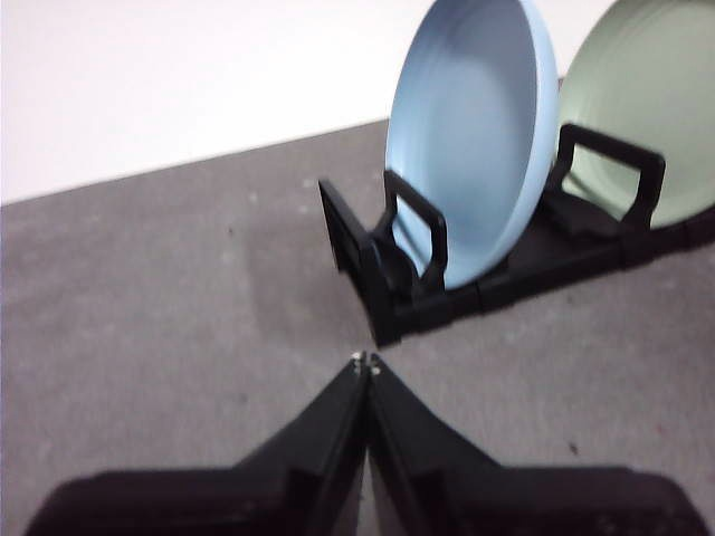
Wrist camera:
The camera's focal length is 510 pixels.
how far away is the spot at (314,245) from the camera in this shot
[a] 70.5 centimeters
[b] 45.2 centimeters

b

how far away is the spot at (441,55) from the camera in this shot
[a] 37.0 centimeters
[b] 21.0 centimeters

a

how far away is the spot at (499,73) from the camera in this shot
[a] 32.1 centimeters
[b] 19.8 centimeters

a

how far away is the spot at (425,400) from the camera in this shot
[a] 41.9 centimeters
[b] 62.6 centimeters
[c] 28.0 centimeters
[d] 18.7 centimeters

c

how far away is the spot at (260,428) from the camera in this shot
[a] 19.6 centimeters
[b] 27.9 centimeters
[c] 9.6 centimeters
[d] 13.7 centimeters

b

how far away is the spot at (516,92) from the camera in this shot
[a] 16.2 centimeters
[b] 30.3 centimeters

b

